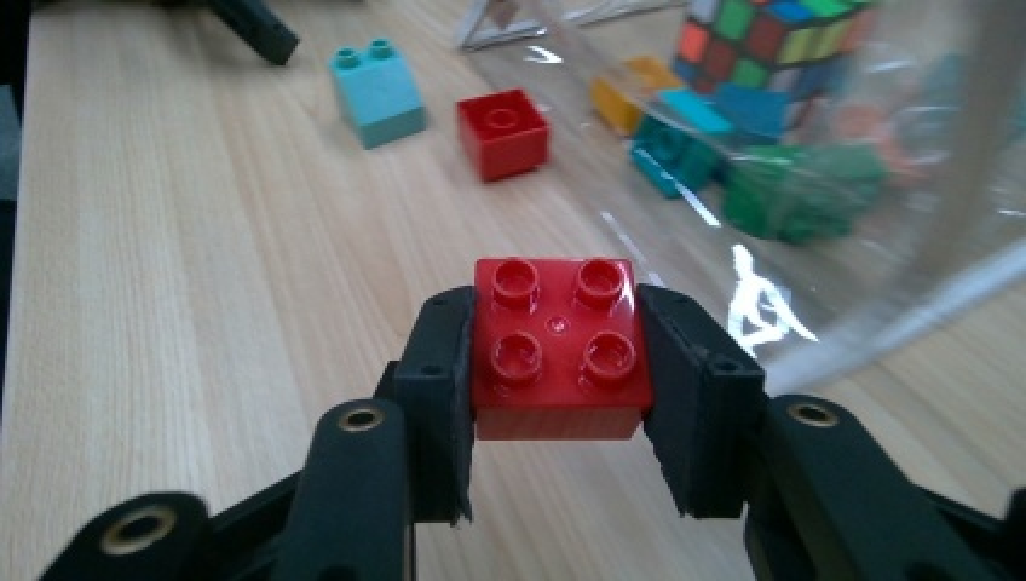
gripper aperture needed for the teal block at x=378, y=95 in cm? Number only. 3.4
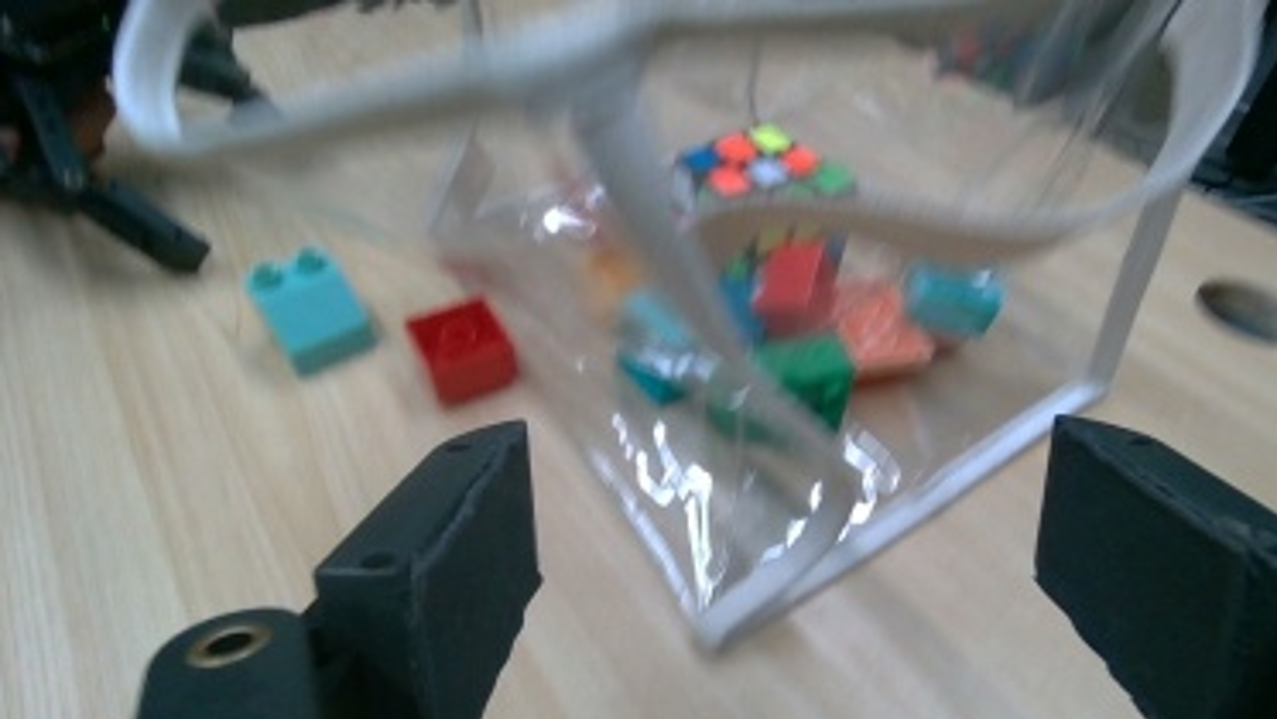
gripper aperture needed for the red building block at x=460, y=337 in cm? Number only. 3.0
